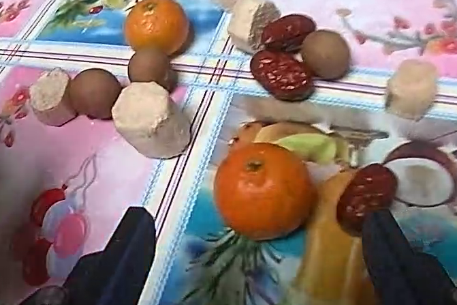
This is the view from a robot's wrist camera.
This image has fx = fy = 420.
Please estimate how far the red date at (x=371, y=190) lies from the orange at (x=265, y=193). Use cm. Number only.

3.8

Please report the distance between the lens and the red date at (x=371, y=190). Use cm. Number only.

13.9

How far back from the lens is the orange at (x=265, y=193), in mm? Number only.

130

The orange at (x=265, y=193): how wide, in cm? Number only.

3.3

